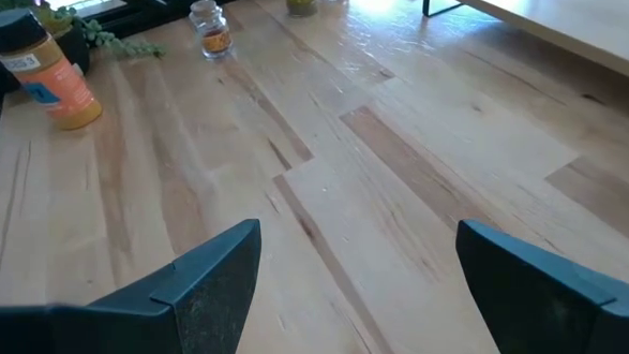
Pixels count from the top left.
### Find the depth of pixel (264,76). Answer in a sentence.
The camera sees pixel (264,76) at a depth of 15.9 inches.

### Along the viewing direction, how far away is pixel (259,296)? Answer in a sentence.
Pixel (259,296) lies at roughly 9.0 inches from the camera.

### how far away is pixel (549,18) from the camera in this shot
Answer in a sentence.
The camera sees pixel (549,18) at a depth of 12.7 inches.

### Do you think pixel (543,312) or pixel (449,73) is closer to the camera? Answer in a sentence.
When pixel (543,312) and pixel (449,73) are compared by distance to the camera, the closer is pixel (543,312).

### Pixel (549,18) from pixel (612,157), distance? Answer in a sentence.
Going straight from pixel (549,18) to pixel (612,157) covers 5.9 inches.

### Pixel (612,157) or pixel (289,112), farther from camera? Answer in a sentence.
Comparing how far pixel (612,157) and pixel (289,112) are from the camera, the farther is pixel (289,112).

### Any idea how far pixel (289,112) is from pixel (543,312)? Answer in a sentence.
Pixel (289,112) and pixel (543,312) are 12.1 inches apart.

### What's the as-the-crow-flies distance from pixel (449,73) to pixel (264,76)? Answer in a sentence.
Pixel (449,73) and pixel (264,76) are 8.1 inches apart.

